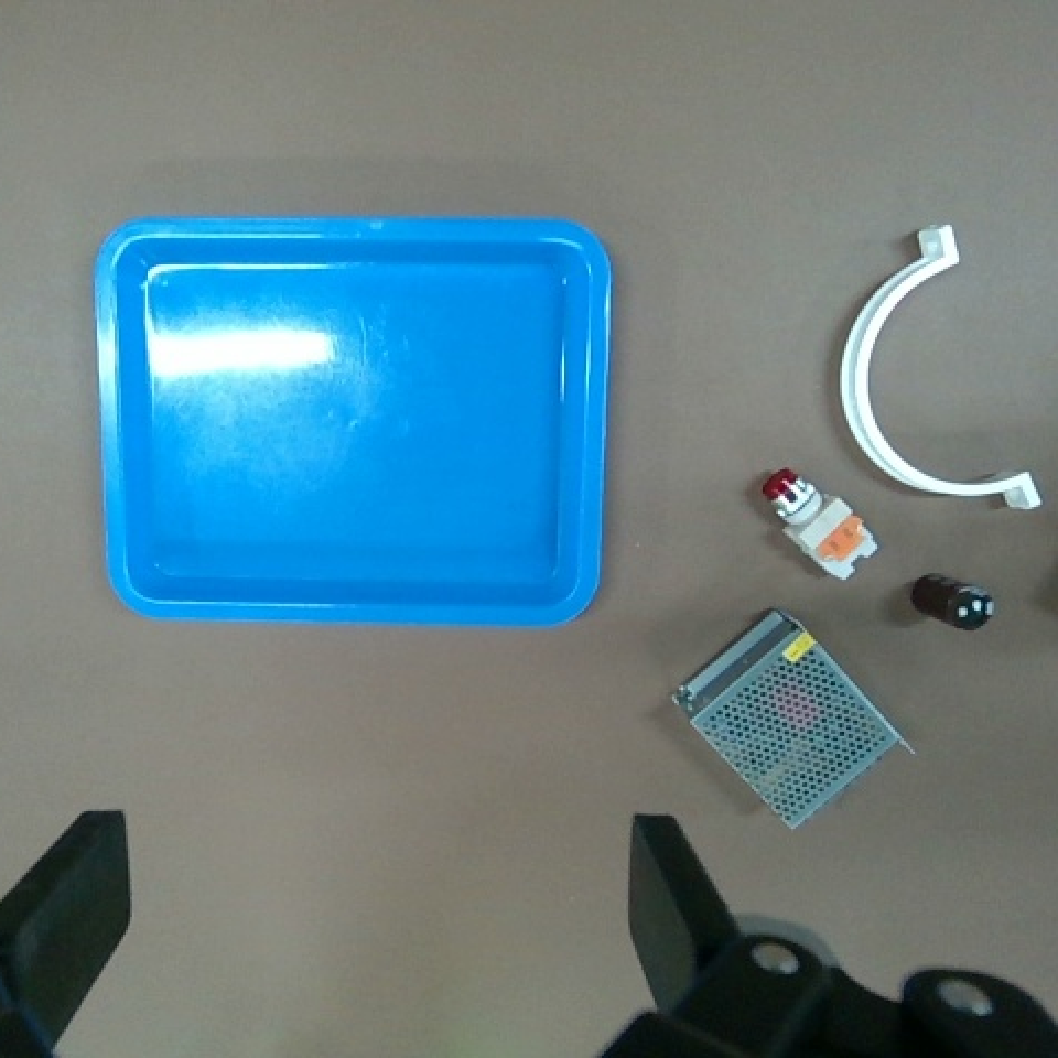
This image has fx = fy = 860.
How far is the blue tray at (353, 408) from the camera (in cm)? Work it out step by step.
Actual span ≈ 33.1 cm
Edge pixels: (102, 422), (602, 422)
Span in pixels = 602 − 102 = 500 px
Distance from the camera = focal length × actual span ÷ span in pixels = 860 × 33.1 ÷ 500 = 56.9 cm
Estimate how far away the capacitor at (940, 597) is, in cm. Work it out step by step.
Actual span ≈ 5.5 cm
Edge pixels: (911, 588), (991, 615)
Span in pixels = √((991 − 911)² + (615 − 588)²) = 84 px
Distance from the camera = focal length × actual span ÷ span in pixels = 860 × 5.5 ÷ 84 = 56.3 cm
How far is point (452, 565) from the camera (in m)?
0.603
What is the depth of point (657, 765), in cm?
62.3
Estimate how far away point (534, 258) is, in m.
0.563
